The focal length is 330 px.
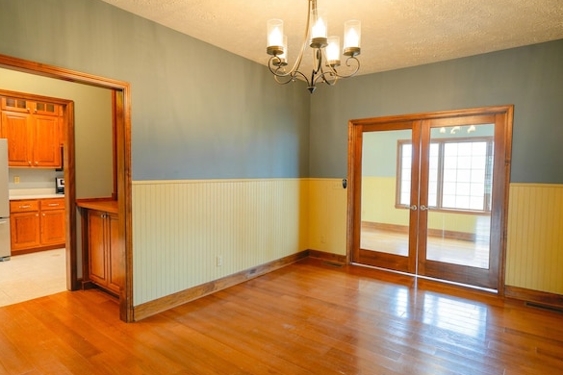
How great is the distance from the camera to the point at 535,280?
3522 millimetres

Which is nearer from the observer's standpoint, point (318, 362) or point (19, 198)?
point (318, 362)

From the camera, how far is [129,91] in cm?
287

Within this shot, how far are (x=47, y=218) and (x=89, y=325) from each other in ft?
11.2

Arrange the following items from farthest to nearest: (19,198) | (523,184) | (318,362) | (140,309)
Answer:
(19,198) → (523,184) → (140,309) → (318,362)

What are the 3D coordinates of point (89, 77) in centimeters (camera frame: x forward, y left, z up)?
(261, 155, 89)

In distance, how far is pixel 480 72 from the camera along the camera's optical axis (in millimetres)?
3765

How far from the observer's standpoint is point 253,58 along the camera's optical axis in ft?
13.1

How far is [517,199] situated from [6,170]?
6727mm

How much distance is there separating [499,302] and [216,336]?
3000mm

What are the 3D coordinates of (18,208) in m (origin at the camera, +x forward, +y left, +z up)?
(5.09, 4.10, -0.32)

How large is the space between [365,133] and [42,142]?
5346 mm

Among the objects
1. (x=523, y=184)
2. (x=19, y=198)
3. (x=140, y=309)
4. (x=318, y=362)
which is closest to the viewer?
(x=318, y=362)

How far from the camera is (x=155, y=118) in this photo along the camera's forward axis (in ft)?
10.1

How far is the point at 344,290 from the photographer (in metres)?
3.79

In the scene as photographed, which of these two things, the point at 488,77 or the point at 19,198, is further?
the point at 19,198

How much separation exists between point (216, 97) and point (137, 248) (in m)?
1.80

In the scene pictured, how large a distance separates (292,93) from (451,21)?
230cm

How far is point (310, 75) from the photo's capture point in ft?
14.9

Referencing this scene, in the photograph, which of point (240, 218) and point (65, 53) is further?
point (240, 218)

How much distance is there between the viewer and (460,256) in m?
4.03

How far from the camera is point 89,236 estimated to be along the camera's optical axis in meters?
3.76

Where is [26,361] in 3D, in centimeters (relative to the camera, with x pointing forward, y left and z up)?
(234, 183, -124)
